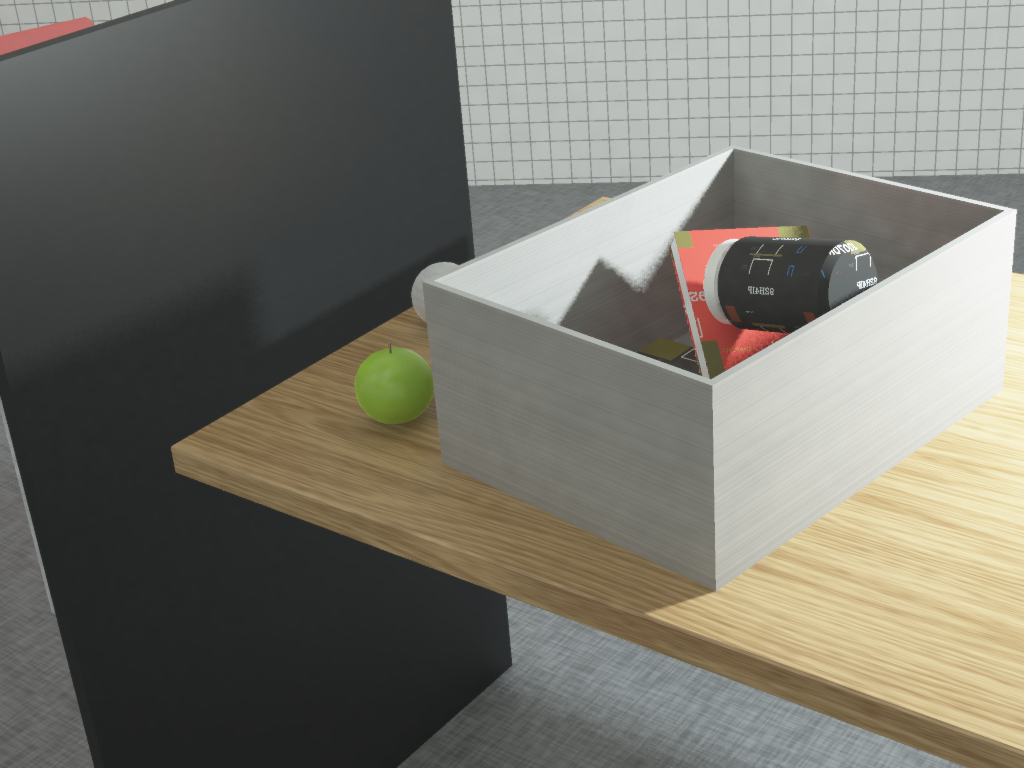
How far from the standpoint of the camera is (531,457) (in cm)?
124.6

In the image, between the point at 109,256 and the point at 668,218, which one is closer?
the point at 668,218

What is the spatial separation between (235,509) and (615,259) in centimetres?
62.8

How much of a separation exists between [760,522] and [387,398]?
0.373 meters

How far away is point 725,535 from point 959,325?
1.024 ft

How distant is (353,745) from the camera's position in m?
2.100

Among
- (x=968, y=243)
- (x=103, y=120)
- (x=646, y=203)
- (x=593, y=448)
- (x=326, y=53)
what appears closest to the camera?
(x=593, y=448)

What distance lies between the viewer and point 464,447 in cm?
130.9

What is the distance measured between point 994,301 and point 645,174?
2928mm

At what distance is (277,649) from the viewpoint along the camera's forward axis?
6.327 ft

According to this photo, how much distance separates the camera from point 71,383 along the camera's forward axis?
1578mm

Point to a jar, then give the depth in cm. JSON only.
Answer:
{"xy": [784, 280], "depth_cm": 124.1}

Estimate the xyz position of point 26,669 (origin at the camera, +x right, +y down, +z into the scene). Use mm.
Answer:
(-766, 450, 2464)

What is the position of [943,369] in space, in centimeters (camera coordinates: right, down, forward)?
(35.8, -1.2, 129.5)

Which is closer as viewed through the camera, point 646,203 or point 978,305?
point 978,305

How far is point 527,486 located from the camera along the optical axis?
1265 millimetres

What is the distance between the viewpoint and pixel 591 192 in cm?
417.7

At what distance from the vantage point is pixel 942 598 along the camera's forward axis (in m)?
1.116
